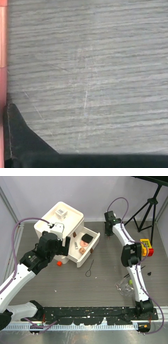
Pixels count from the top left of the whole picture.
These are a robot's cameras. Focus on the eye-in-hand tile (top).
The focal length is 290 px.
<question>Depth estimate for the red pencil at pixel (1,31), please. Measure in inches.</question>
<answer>5.1 in.</answer>
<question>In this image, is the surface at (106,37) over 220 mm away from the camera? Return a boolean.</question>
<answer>False</answer>
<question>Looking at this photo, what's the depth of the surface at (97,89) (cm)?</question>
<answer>15.7 cm.</answer>
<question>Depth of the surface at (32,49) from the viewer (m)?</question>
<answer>0.140 m.</answer>
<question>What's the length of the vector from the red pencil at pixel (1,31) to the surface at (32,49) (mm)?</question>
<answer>18 mm.</answer>
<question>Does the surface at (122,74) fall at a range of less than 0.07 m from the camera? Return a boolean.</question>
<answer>False</answer>
